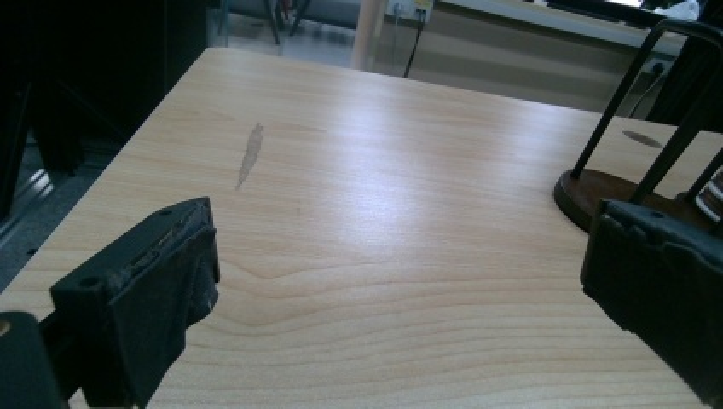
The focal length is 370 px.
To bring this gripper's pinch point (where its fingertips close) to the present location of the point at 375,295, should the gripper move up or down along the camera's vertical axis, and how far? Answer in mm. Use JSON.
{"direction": "down", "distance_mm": 39}

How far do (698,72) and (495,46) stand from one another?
2.242 feet

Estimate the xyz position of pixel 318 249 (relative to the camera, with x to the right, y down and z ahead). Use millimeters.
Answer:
(-21, 22, 184)

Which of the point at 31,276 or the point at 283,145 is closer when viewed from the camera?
the point at 31,276

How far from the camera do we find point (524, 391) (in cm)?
14.3

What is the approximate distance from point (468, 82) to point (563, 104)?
0.486m

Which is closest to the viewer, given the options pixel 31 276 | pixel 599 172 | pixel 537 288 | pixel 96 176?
pixel 31 276

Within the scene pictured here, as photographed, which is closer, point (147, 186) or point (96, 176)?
point (147, 186)

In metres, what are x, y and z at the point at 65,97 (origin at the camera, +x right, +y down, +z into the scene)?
(-0.857, -0.311, 1.064)

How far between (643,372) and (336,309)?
0.139 m

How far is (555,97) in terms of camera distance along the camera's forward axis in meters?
1.666

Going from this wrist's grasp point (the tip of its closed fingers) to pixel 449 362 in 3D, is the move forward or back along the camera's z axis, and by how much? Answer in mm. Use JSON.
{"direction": "forward", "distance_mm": 35}

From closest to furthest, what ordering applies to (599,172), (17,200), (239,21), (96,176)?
(599,172) < (17,200) < (96,176) < (239,21)

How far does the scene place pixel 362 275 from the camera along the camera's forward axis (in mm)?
176

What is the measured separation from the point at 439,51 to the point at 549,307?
1.496m

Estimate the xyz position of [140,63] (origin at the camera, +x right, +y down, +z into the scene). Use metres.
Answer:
(-0.665, -0.426, 1.108)

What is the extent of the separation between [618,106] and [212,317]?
0.290 meters

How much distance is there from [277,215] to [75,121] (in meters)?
1.285

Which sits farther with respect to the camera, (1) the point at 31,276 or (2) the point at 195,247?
(1) the point at 31,276

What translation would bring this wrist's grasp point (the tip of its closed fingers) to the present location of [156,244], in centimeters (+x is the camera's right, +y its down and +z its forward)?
(-4.6, 0.5, -4.7)

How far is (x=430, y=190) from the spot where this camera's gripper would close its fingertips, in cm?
15.0

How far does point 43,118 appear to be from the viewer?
105.4 cm

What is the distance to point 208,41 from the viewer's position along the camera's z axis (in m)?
1.286

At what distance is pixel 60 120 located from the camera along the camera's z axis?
1.081m

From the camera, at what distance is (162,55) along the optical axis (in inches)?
43.29

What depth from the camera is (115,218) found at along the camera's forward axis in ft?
0.570

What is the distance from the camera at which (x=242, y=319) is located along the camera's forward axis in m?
0.144
